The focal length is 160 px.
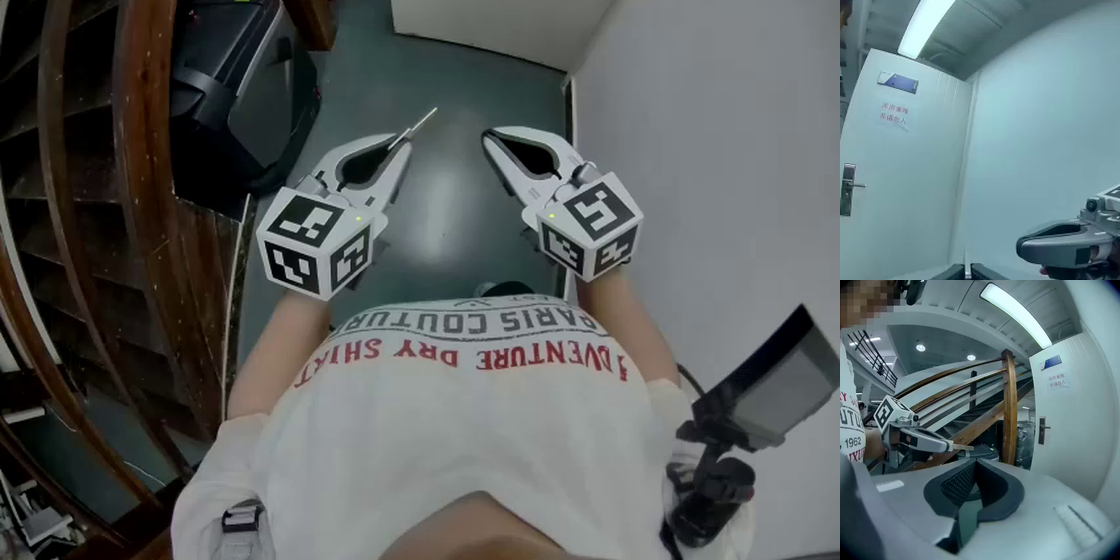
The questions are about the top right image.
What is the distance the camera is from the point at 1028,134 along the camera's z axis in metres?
0.891

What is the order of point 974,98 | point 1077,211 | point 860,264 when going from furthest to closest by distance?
point 974,98, point 860,264, point 1077,211

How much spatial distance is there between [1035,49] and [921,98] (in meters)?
0.869

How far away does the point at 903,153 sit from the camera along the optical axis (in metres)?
1.049

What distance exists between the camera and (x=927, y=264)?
3.032 ft

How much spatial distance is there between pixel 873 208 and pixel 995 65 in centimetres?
142.4

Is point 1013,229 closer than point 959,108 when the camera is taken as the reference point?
Yes

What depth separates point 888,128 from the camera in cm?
102.7

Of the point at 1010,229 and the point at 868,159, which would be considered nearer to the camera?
the point at 1010,229

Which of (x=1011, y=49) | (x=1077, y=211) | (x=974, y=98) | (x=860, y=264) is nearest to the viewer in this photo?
(x=1077, y=211)

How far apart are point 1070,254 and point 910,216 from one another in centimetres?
111.1

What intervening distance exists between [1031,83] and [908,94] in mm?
855

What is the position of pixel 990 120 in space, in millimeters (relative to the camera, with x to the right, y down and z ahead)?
(71, -140, 1175)

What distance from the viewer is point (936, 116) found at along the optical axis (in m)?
1.254

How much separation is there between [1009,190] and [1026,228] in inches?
9.14

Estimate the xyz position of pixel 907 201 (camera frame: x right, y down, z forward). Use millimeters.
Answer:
(-517, 411, 982)

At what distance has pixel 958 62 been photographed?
75.79 inches

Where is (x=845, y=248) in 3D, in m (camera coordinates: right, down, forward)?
(-0.897, 0.654, 0.652)

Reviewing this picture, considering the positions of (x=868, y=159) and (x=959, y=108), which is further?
(x=959, y=108)

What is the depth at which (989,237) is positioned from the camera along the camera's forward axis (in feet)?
2.778

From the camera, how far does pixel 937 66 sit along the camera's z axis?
195.0 cm

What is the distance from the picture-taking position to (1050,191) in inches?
27.00

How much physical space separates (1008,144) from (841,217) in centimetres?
117.7
